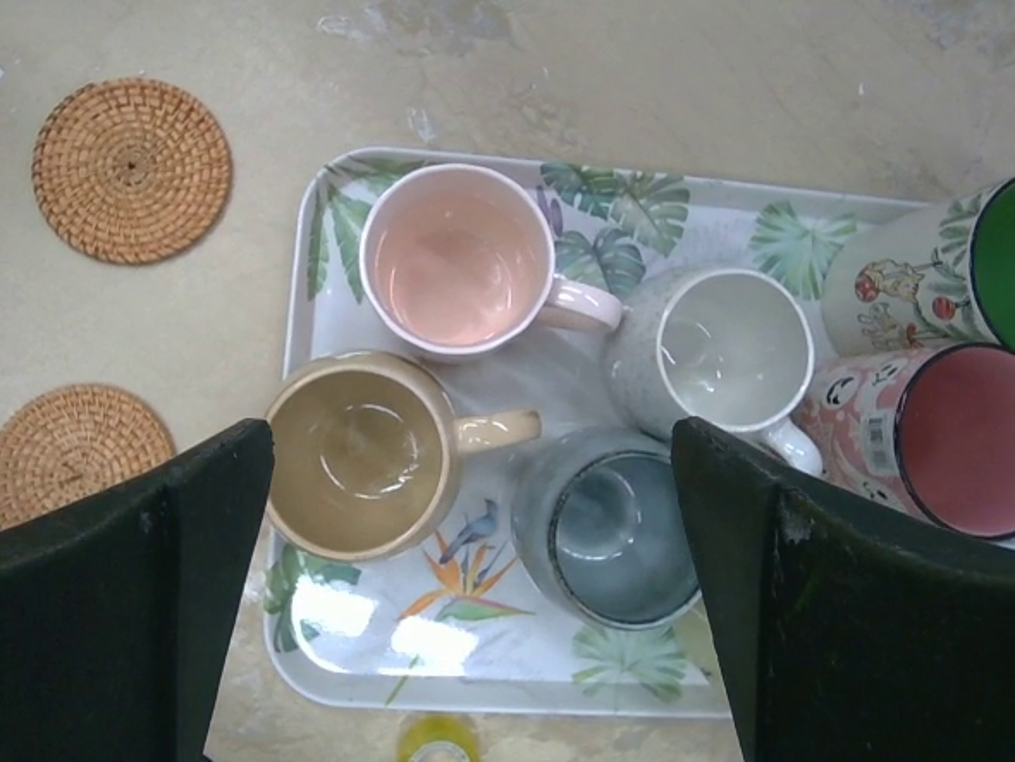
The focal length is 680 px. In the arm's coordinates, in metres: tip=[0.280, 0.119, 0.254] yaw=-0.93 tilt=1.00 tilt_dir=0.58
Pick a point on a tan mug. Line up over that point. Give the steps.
Tan mug: at (370, 439)
Where the gripper would land: (441, 428)
Error right in the image ≈ -0.035 m
Error up in the image ≈ -0.006 m
Image right, in the arm's axes = (cos(yaw), sin(yaw)) = (cos(-0.93), sin(-0.93)) = (0.598, -0.802)
Image up, in the arm's axes = (-sin(yaw), cos(yaw)) = (0.802, 0.598)
Move = error right × image right + error up × image up = -0.035 × (0.598, -0.802) + (-0.006) × (0.802, 0.598) = (-0.026, 0.024) m
Target = tip + move = (0.280, 0.119) + (-0.026, 0.024) = (0.254, 0.143) m
Distance to move = √((-0.026)² + 0.024²) = 0.035 m
Lined up before the move (within 0.02 m)? 0.035 ≥ 0.02, so no
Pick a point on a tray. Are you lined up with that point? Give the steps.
Tray: at (405, 632)
Where the gripper would land: (441, 428)
Error right in the image ≈ -0.015 m
Error up in the image ≈ -0.114 m
Image right, in the arm's axes = (cos(yaw), sin(yaw)) = (cos(-0.93), sin(-0.93)) = (0.598, -0.802)
Image up, in the arm's axes = (-sin(yaw), cos(yaw)) = (0.802, 0.598)
Move = error right × image right + error up × image up = -0.015 × (0.598, -0.802) + (-0.114) × (0.802, 0.598) = (-0.100, -0.056) m
Target = tip + move = (0.280, 0.119) + (-0.100, -0.056) = (0.180, 0.063) m
Distance to move = √((-0.100)² + (-0.056)²) = 0.115 m
Lined up (within 0.02 m)? 0.115 ≥ 0.02, so no
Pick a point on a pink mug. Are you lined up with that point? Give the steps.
Pink mug: at (921, 451)
Where the gripper would land: (441, 428)
Error right in the image ≈ 0.263 m
Error up in the image ≈ -0.012 m
Image right, in the arm's axes = (cos(yaw), sin(yaw)) = (cos(-0.93), sin(-0.93)) = (0.598, -0.802)
Image up, in the arm's axes = (-sin(yaw), cos(yaw)) = (0.802, 0.598)
Move = error right × image right + error up × image up = 0.263 × (0.598, -0.802) + (-0.012) × (0.802, 0.598) = (0.148, -0.218) m
Target = tip + move = (0.280, 0.119) + (0.148, -0.218) = (0.428, -0.099) m
Distance to move = √(0.148² + (-0.218)²) = 0.263 m
Lined up (within 0.02 m)? 0.263 ≥ 0.02, so no
